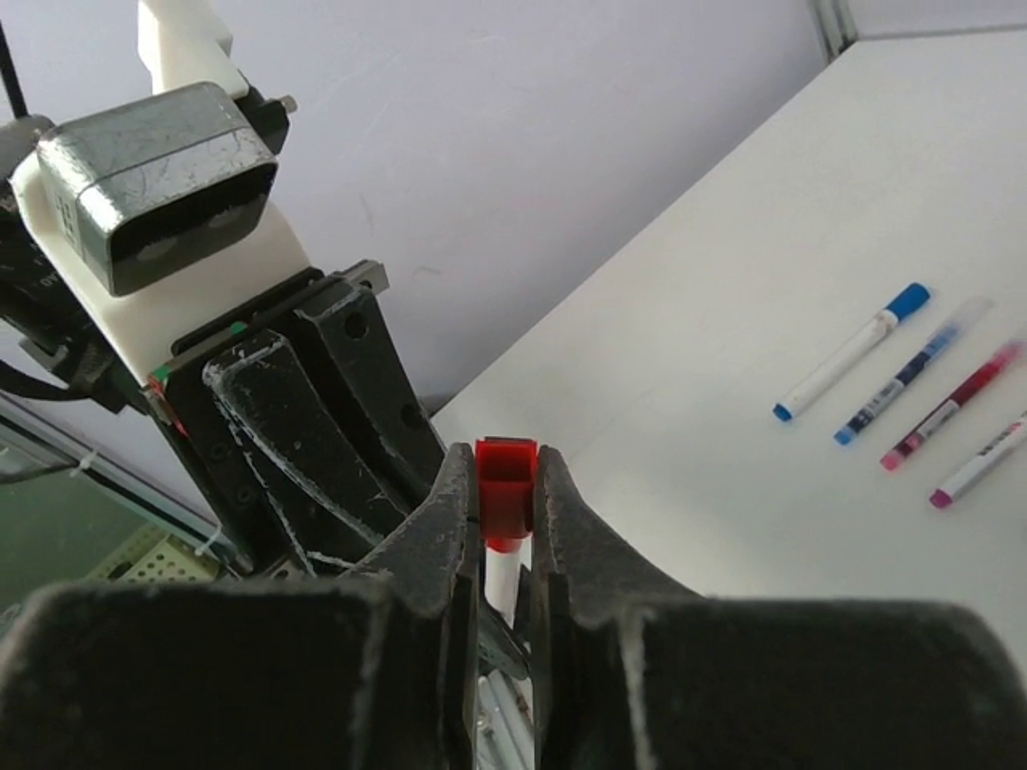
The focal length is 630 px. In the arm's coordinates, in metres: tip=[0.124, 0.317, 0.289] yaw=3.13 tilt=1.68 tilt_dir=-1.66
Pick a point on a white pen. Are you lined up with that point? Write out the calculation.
White pen: pixel (965, 477)
Spot straight below the gripper: (834, 761)
Gap right in the picture ≈ 0.122 m
Gap up in the picture ≈ 0.128 m
Picture right, in the arm's axes = (cos(yaw), sin(yaw)) = (cos(3.13), sin(3.13)) = (-1.000, 0.012)
Picture up, in the arm's axes = (-sin(yaw), cos(yaw)) = (-0.012, -1.000)
Move = gap right · picture right + gap up · picture up = 0.122 · (-1.000, 0.012) + 0.128 · (-0.012, -1.000) = (-0.124, -0.127) m
Goal = tip + move = (0.124, 0.317) + (-0.124, -0.127) = (0.000, 0.190) m
Length of the move = √((-0.124)² + (-0.127)²) = 0.177 m
Lined up (within 0.02 m)? 0.177 ≥ 0.02, so no
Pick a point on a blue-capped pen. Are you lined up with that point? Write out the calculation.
Blue-capped pen: pixel (979, 305)
Spot straight below the gripper: (834, 761)
Gap right in the picture ≈ 0.191 m
Gap up in the picture ≈ 0.257 m
Picture right, in the arm's axes = (cos(yaw), sin(yaw)) = (cos(3.13), sin(3.13)) = (-1.000, 0.012)
Picture up, in the arm's axes = (-sin(yaw), cos(yaw)) = (-0.012, -1.000)
Move = gap right · picture right + gap up · picture up = 0.191 · (-1.000, 0.012) + 0.257 · (-0.012, -1.000) = (-0.194, -0.255) m
Goal = tip + move = (0.124, 0.317) + (-0.194, -0.255) = (-0.070, 0.062) m
Length of the move = √((-0.194)² + (-0.255)²) = 0.320 m
Lined up (within 0.02 m)? 0.320 ≥ 0.02, so no
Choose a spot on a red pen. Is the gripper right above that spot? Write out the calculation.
Red pen: pixel (1003, 361)
Spot straight below the gripper: (834, 761)
Gap right in the picture ≈ 0.178 m
Gap up in the picture ≈ 0.201 m
Picture right, in the arm's axes = (cos(yaw), sin(yaw)) = (cos(3.13), sin(3.13)) = (-1.000, 0.012)
Picture up, in the arm's axes = (-sin(yaw), cos(yaw)) = (-0.012, -1.000)
Move = gap right · picture right + gap up · picture up = 0.178 · (-1.000, 0.012) + 0.201 · (-0.012, -1.000) = (-0.180, -0.199) m
Goal = tip + move = (0.124, 0.317) + (-0.180, -0.199) = (-0.056, 0.118) m
Length of the move = √((-0.180)² + (-0.199)²) = 0.268 m
Lined up (within 0.02 m)? 0.268 ≥ 0.02, so no
